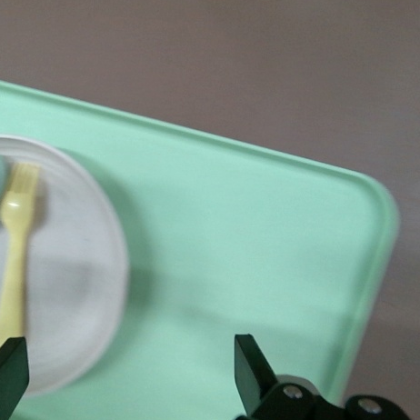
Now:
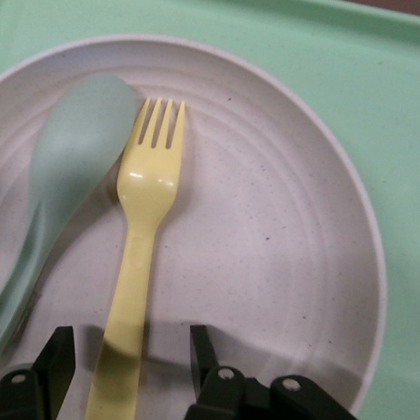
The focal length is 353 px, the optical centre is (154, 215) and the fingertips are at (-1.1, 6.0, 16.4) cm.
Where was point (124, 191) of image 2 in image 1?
[6, 217]
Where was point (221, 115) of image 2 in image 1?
[57, 172]
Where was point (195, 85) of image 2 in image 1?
[41, 156]
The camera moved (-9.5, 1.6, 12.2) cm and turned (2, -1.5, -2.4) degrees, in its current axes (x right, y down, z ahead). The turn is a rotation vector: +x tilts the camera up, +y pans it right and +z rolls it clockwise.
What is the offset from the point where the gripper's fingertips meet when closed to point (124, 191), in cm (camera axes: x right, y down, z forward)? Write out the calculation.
In image 1: (6, 217)
Lens distortion: small
With the camera's turn undone = (6, 217) rotated by (-2, 1.5, 2.4) degrees = (16, 223)
Parallax in x = 16 - 124 = -108 px
Pixels from centre = 16 - 154 = -138 px
Depth = (focal length * move right - pixels from centre * move ahead) / parallax = (353 * (-9.5) - (-138) * 12.2) / (-108) = (-3353.5 - (-1683.6)) / (-108) = -1669.9 / (-108) = 15.5 cm
Right of the camera = (x - centre x) * depth / focal length = (124 - 154) * 15.5 / 353 = -1.3 cm
Down from the camera = (y - centre y) * depth / focal length = (191 - 215) * 15.5 / 353 = -1.1 cm
From the fingertips = (right, down, depth) - fingertips = (-1.3, -1.1, 15.5) - (-1.1, 6.0, 16.4) = (-0.2, -7.1, -0.9) cm
Between the fingers? no
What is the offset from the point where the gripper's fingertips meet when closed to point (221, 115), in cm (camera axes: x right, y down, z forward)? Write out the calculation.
In image 1: (57, 172)
Lens distortion: small
With the camera's turn undone = (57, 172) rotated by (-2, 1.5, 2.4) degrees = (69, 181)
Parallax in x = 69 - 221 = -152 px
Pixels from centre = 69 - 154 = -85 px
Depth = (focal length * move right - pixels from centre * move ahead) / parallax = (353 * (-9.5) - (-85) * 12.2) / (-152) = (-3353.5 - (-1037)) / (-152) = -2316.5 / (-152) = 15.2 cm
Right of the camera = (x - centre x) * depth / focal length = (221 - 154) * 15.2 / 353 = 2.9 cm
Down from the camera = (y - centre y) * depth / focal length = (115 - 215) * 15.2 / 353 = -4.3 cm
From the fingertips = (right, down, depth) - fingertips = (2.9, -4.3, 15.2) - (-1.1, 6.0, 16.4) = (4.0, -10.3, -1.2) cm
Between the fingers? no
